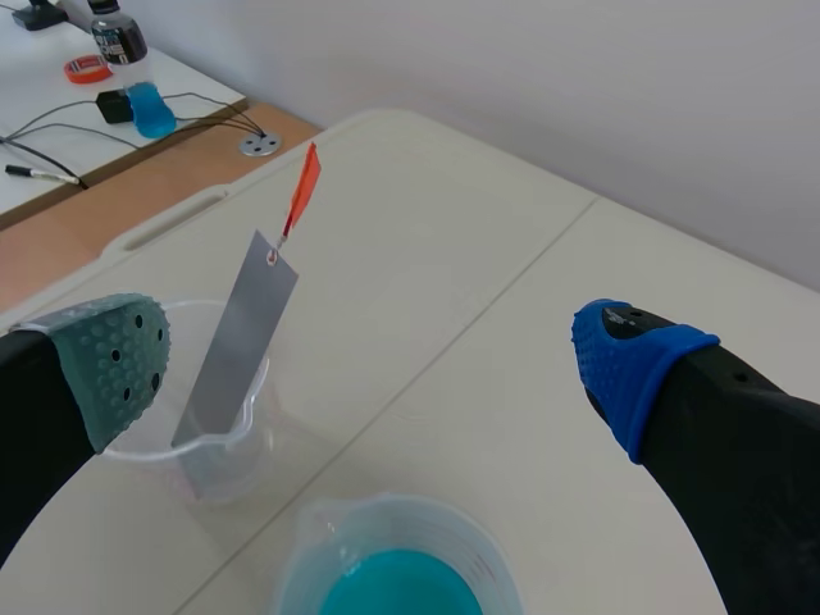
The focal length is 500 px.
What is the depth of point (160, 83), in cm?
101.9
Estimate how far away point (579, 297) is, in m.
0.388
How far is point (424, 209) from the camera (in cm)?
45.5
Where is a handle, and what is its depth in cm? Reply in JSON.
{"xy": [155, 227], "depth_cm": 44.8}
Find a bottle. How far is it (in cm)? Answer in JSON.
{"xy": [115, 31], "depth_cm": 75.8}
